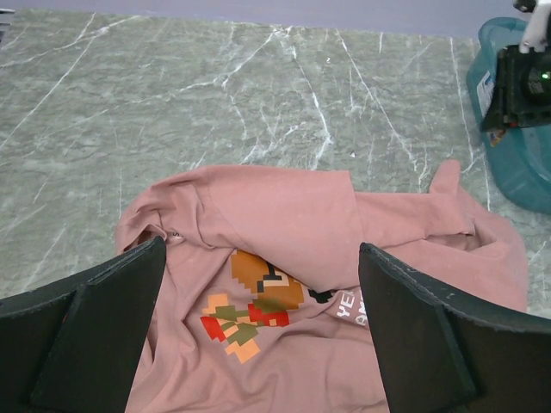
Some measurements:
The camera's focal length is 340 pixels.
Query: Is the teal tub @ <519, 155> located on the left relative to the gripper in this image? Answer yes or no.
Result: No
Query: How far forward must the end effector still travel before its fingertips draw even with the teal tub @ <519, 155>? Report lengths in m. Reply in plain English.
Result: To be level with the teal tub @ <519, 155>, the gripper must still advance 0.258 m.
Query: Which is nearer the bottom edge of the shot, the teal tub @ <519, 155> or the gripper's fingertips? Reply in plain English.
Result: The gripper's fingertips are nearer the bottom of the shot than the teal tub @ <519, 155>.
